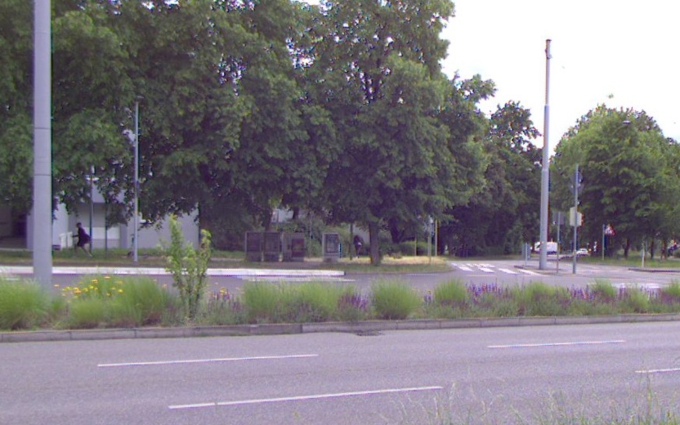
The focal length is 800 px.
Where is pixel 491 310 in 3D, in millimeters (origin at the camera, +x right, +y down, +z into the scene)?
(3232, 1992, 16857)

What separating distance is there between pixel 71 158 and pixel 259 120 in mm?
7932

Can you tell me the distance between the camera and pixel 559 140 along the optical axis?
67.7 meters

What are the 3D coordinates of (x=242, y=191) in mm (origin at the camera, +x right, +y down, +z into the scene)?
(-4148, -837, 34807)

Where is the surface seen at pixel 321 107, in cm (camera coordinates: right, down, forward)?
(-72, -409, 3319)

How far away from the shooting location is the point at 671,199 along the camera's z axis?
193 ft

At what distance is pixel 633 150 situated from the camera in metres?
60.7

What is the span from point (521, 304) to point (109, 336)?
29.6 ft

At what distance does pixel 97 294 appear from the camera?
14.1 metres

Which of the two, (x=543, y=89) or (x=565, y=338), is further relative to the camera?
(x=543, y=89)

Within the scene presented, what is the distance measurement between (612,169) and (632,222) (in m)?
4.33

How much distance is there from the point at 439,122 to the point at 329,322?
67.4ft

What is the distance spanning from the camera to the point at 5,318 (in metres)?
13.0

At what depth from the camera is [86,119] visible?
29456 mm

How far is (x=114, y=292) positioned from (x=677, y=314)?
12973 mm

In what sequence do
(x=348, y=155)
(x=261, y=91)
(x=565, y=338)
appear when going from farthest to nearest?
(x=348, y=155) → (x=261, y=91) → (x=565, y=338)

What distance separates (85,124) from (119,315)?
16824 millimetres

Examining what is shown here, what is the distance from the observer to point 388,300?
52.8 ft

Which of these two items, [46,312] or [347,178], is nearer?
[46,312]

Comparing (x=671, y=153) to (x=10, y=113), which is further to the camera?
(x=671, y=153)

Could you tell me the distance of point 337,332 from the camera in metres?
13.7

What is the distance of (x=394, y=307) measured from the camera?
1611cm

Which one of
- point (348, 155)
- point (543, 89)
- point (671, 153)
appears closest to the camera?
point (348, 155)
